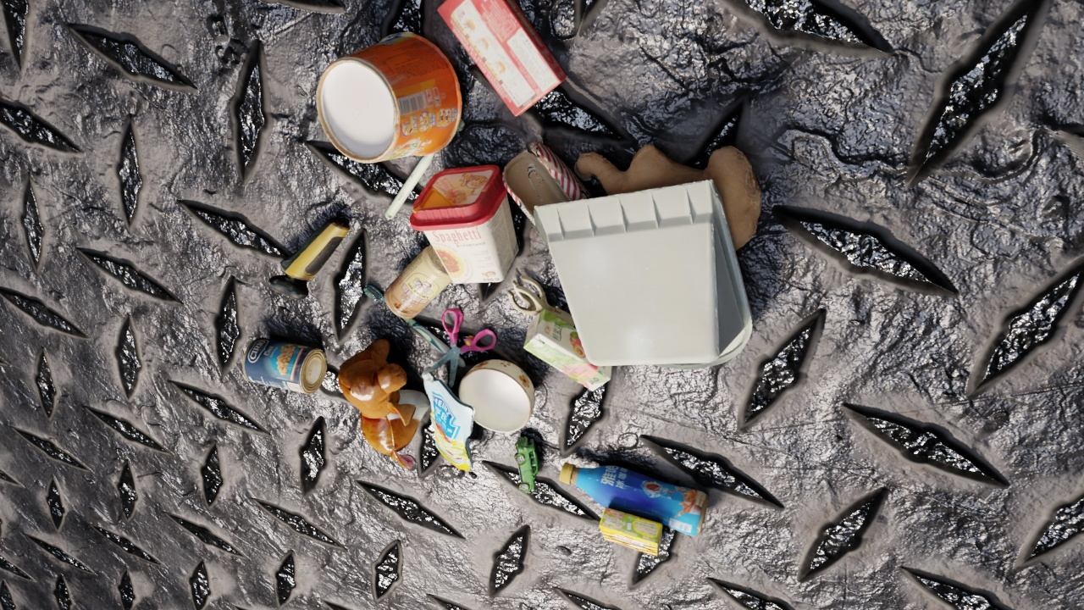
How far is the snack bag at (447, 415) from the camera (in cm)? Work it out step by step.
Edge pixels: (425, 372), (468, 471)
True size across the view ≈ 16.4 cm
Size in pixels = √((468 − 425)² + (471 − 372)²) = 108 px
Focal length ≈ 780 px
Depth = focal length × true size ÷ size in pixels = 780 × 16.4 ÷ 108 = 118.4 cm
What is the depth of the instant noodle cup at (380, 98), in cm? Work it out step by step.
Edge pixels: (316, 99), (462, 99)
True size across the view ≈ 17.4 cm
Size in pixels = 462 − 316 = 146 px
Depth = focal length × true size ÷ size in pixels = 780 × 17.4 ÷ 146 = 93.0 cm
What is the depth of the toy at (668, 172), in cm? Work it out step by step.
Edge pixels: (578, 157), (756, 232)
True size across the view ≈ 22.5 cm
Size in pixels = √((756 − 578)² + (232 − 157)²) = 193 px
Depth = focal length × true size ÷ size in pixels = 780 × 22.5 ÷ 193 = 90.9 cm
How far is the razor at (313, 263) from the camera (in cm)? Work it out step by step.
Edge pixels: (337, 218), (285, 296)
True size across the view ≈ 13.8 cm
Size in pixels = √((337 − 285)² + (296 − 218)²) = 94 px
Depth = focal length × true size ÷ size in pixels = 780 × 13.8 ÷ 94 = 114.5 cm
